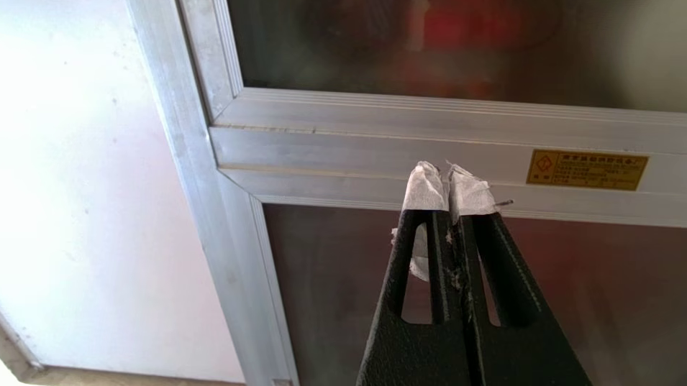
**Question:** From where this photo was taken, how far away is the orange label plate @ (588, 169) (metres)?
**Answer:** About 0.369 metres.

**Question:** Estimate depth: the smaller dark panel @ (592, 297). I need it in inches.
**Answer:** About 18.3 inches.

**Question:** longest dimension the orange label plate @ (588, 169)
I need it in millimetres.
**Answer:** About 91 millimetres.

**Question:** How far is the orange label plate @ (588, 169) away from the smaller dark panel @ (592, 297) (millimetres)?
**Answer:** About 161 millimetres.

